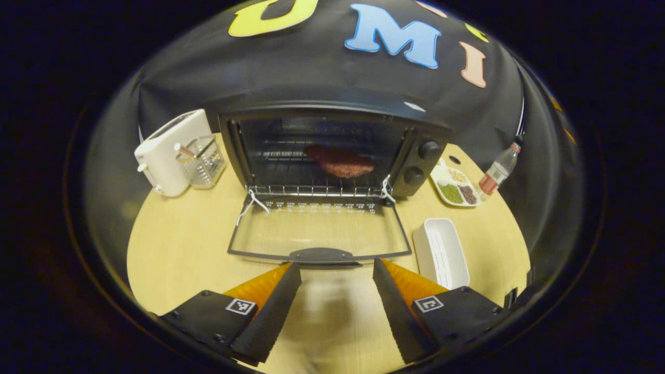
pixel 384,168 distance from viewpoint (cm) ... 27.5
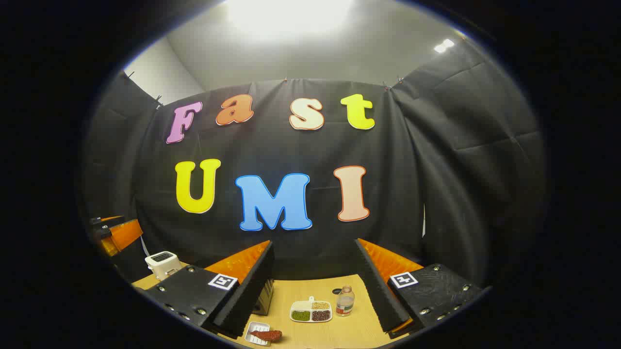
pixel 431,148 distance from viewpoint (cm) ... 61.8
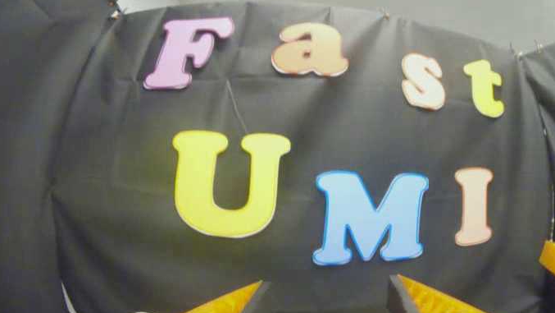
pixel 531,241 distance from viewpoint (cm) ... 53.7
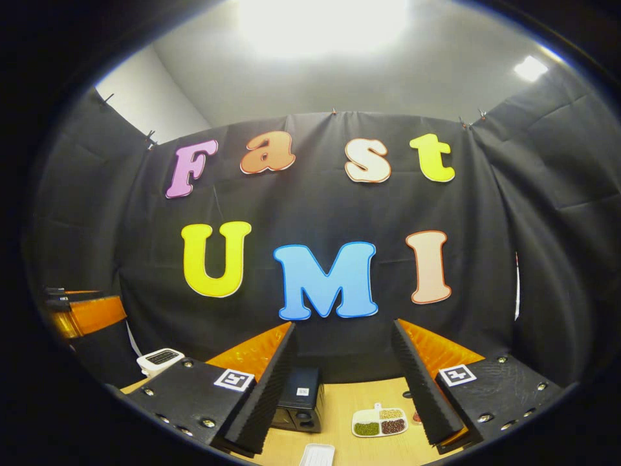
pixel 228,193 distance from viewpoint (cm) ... 75.0
